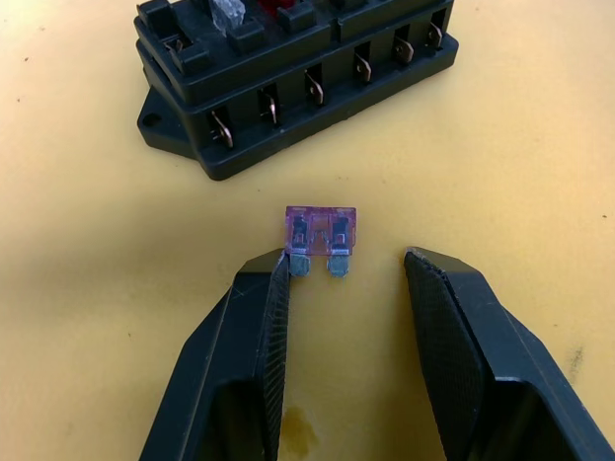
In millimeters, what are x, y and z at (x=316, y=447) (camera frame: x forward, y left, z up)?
(84, -2, -47)

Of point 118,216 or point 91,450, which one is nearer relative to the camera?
point 91,450

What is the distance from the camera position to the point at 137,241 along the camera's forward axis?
0.358 ft

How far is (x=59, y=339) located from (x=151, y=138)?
0.201 feet

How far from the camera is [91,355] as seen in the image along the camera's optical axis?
0.10m

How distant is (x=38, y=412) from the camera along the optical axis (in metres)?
0.09

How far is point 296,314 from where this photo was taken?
98 millimetres

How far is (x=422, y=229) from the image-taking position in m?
0.11

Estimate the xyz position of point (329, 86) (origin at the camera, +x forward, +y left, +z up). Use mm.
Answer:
(119, -7, 44)

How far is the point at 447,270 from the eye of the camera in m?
0.08

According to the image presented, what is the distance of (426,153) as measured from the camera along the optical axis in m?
0.12

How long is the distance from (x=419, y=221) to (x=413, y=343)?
34 millimetres

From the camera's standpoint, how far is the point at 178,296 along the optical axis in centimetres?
10.1

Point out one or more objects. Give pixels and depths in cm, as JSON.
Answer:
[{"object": "fuse box", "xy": [292, 83], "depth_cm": 10.9}, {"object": "purple fuse", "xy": [321, 232], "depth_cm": 10.4}]

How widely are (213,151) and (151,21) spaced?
0.04m

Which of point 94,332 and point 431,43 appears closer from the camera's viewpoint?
point 94,332

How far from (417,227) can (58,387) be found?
9.9 centimetres
